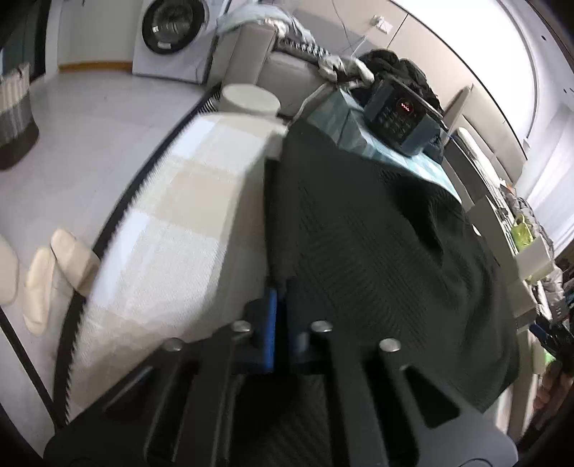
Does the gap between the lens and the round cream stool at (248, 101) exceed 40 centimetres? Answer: Yes
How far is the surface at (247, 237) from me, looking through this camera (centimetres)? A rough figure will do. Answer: Around 17 centimetres.
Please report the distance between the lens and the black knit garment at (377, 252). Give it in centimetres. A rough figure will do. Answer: 20 centimetres, roughly.
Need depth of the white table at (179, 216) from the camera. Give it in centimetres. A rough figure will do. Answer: 16 centimetres from the camera.
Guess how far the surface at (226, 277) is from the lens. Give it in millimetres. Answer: Maybe 148 millimetres.
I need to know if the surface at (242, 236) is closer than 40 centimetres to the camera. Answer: Yes
